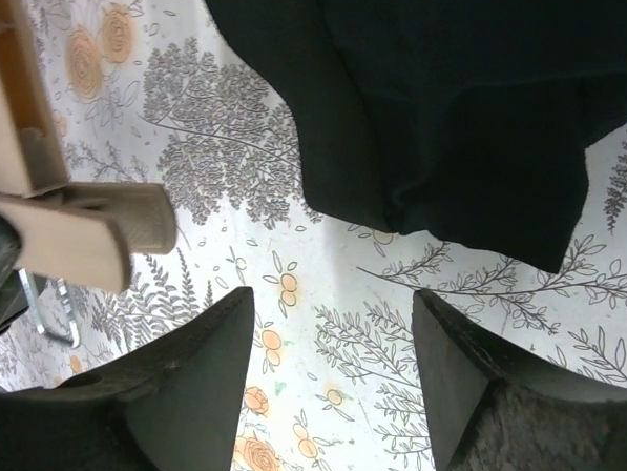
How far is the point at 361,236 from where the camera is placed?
0.604ft

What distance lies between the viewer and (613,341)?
13.6cm

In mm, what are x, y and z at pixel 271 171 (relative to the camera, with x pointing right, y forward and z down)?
(-19, 206, -28)

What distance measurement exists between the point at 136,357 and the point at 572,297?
0.13 metres

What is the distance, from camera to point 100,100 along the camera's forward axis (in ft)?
0.90

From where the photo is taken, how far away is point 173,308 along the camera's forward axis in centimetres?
27.9

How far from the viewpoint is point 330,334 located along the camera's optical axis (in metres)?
0.21

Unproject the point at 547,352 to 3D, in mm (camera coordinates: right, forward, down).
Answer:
(79, 149, 40)

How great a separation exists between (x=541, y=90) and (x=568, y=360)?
0.09 m

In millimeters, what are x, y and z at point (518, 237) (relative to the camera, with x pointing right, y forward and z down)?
(59, 128, 0)

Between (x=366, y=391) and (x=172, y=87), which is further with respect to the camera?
(x=172, y=87)

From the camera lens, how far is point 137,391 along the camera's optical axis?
0.224 ft

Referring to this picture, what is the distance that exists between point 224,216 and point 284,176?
47 mm

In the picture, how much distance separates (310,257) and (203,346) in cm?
11.2

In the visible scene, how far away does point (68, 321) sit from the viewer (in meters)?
0.38

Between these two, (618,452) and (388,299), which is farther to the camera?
(388,299)

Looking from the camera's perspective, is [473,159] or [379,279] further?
[379,279]

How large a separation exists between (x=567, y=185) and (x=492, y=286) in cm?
4.9

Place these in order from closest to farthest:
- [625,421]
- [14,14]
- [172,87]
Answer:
[625,421], [14,14], [172,87]

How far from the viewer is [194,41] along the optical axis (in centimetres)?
21.6

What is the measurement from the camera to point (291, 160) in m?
0.20

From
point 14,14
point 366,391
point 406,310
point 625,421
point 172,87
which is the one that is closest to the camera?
point 625,421

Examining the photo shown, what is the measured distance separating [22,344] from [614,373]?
19.78 inches
